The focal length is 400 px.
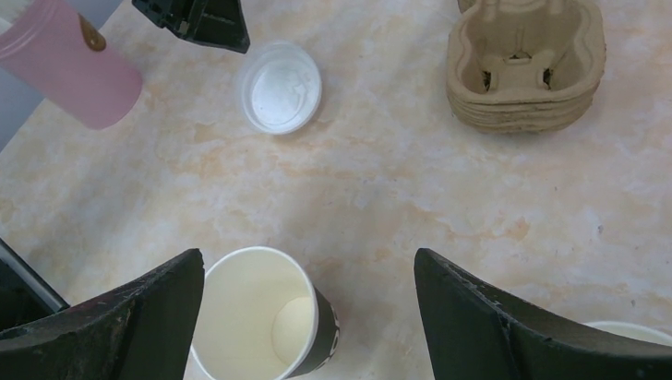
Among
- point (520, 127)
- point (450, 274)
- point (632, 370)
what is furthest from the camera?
point (520, 127)

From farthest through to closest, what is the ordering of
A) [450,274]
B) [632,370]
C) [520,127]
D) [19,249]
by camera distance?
[19,249] → [520,127] → [450,274] → [632,370]

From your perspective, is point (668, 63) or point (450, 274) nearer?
point (450, 274)

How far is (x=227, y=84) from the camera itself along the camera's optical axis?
0.495m

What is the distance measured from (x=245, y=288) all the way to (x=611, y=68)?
0.369 meters

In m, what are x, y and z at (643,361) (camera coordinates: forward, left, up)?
(0.047, -0.036, -0.020)

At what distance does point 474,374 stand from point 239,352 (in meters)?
0.227

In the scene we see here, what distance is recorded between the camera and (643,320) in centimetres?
28.0

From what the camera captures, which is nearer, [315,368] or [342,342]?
[315,368]

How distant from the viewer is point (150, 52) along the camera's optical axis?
56.8cm

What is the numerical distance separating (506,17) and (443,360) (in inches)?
12.00

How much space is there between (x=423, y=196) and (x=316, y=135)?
134mm

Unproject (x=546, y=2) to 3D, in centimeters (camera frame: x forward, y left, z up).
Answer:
(32.0, -16.4, 14.6)

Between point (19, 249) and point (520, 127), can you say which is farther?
point (19, 249)

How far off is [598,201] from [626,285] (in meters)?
0.067

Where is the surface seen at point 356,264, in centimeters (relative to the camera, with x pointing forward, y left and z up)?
(35.3, -1.8, -6.6)

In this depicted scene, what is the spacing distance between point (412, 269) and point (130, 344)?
27.7 cm

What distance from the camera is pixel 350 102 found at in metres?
0.430

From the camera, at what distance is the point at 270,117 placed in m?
0.422

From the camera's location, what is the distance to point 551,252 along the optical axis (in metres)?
0.314

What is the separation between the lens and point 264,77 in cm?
43.5

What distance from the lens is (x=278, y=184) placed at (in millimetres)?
412

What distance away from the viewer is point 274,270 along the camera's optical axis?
11.37 inches
